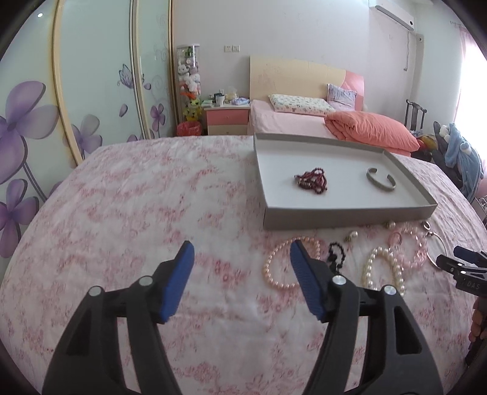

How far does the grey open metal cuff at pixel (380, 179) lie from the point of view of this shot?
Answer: The depth is 294 millimetres.
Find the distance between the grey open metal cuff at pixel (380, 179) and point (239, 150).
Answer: Estimated: 288 millimetres.
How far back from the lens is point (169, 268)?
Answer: Roughly 83 millimetres from the viewpoint.
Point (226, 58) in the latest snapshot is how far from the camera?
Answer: 1651 millimetres, roughly.
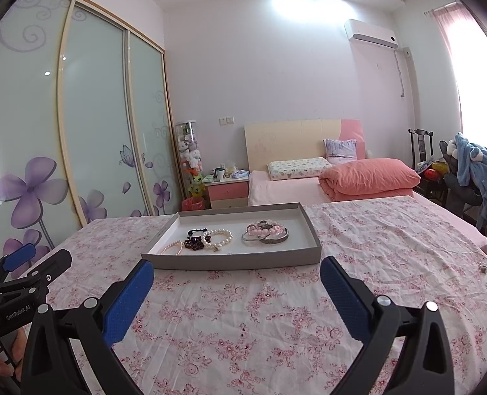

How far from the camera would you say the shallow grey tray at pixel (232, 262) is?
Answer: 314 millimetres from the camera.
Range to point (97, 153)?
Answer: Somewhere near 1074 millimetres.
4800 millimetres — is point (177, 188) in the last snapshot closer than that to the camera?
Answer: yes
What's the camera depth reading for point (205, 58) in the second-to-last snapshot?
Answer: Somewhere near 1635 millimetres.
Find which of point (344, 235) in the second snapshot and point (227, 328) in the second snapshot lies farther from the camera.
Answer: That's point (344, 235) in the second snapshot.
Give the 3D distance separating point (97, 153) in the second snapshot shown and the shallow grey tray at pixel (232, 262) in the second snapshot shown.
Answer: They're about 1298 millimetres apart.
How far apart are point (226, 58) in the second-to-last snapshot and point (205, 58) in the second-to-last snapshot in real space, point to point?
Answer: Approximately 226 millimetres.
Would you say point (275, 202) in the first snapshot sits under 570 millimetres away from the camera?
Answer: yes
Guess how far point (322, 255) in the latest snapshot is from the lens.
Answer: The depth is 325 millimetres.
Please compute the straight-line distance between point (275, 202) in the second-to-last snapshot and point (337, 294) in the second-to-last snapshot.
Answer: My estimate is 178 millimetres.
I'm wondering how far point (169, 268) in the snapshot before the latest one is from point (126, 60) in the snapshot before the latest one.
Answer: They're about 1476 millimetres apart.
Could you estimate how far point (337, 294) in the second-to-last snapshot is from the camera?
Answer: 64 millimetres, roughly.
